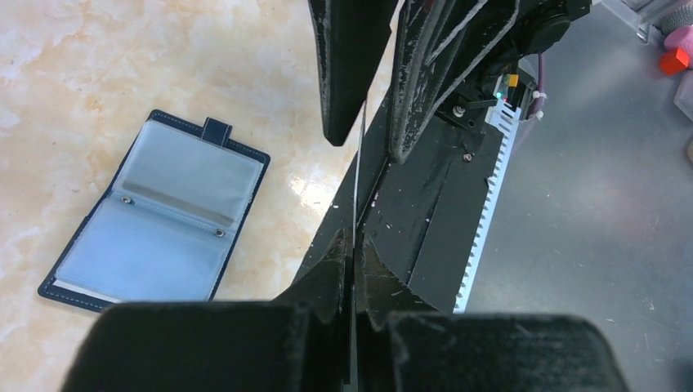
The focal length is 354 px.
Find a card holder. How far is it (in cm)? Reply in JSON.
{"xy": [154, 215], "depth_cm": 26.4}
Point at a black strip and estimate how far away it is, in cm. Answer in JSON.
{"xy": [408, 245], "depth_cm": 34.0}
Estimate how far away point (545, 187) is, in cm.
41.8
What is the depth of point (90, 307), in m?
0.23
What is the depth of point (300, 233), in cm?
31.1
